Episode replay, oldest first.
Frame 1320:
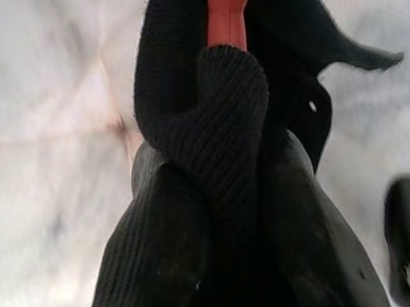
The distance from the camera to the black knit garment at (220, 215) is 6.3 cm.
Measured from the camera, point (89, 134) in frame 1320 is 73.3 cm away.
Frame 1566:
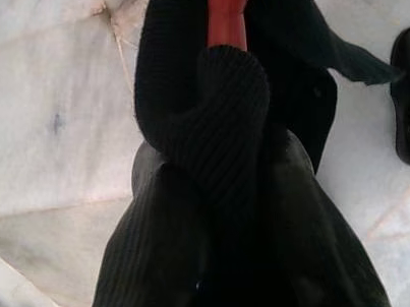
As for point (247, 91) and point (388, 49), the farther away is point (388, 49).
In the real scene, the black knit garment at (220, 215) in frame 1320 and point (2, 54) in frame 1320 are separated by 85.7 cm, point to point.
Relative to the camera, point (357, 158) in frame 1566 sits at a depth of 64.3 cm.
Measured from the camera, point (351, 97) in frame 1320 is 66.4 cm away.
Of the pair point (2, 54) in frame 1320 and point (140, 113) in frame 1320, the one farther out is point (2, 54) in frame 1320.
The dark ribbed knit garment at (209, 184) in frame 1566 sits 6.3 cm from the camera.
